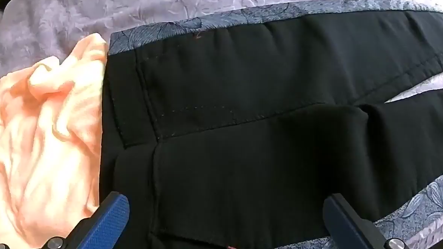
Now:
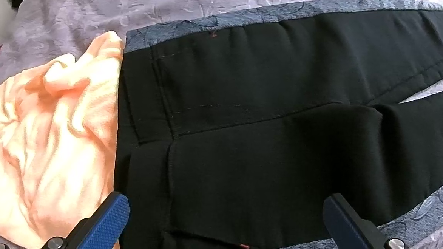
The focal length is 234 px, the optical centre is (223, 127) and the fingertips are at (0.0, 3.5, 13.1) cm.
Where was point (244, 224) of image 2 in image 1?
[233, 225]
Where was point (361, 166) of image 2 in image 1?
[347, 166]
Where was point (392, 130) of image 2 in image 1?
[378, 129]
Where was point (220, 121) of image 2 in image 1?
[205, 123]
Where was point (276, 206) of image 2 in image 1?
[264, 207]
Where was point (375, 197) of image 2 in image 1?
[364, 196]
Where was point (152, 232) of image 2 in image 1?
[143, 234]
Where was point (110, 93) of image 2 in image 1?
[94, 96]
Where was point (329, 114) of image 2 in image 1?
[315, 114]
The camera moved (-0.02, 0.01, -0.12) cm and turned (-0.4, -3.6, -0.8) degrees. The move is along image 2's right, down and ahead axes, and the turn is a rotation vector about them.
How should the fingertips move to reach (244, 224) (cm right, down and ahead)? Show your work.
In image 1: (233, 225)
Lens distortion: small
Without the rotation = (233, 225) rotated by (0.4, 3.6, 0.8) degrees = (246, 224)
Parallax in x = 246 - 244 = 2 px, too small to triangulate
Estimated depth ≈ 23.3 cm
Right of the camera ≈ 2.2 cm
Down from the camera ≈ 10.2 cm
From the fingertips = (right, down, depth) - fingertips = (2.2, 10.2, 23.3) - (0.0, 3.5, 13.1) = (2.2, 6.7, 10.2) cm
If I closed now, would that point be between the fingertips? no
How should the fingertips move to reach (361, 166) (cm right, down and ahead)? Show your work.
In image 1: (347, 166)
Lens distortion: too large to triangulate
Estimated depth ≈ 22.3 cm
Right of the camera ≈ 15.1 cm
Down from the camera ≈ 4.3 cm
From the fingertips = (right, down, depth) - fingertips = (15.1, 4.3, 22.3) - (0.0, 3.5, 13.1) = (15.1, 0.8, 9.2) cm
If I closed now, would that point be between the fingertips? no
